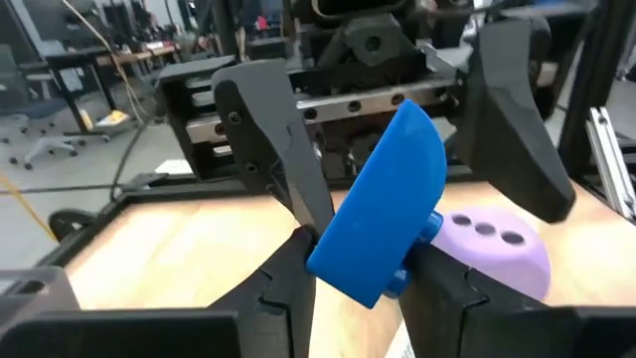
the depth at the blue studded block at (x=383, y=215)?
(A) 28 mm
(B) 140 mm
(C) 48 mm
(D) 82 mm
D
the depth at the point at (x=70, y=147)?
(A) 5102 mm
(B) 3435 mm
B
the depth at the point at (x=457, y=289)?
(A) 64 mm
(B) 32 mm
A
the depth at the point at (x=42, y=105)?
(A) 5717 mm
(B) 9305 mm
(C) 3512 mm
C
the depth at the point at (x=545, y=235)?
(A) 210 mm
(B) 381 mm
B
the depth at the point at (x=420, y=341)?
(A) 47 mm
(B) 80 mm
B
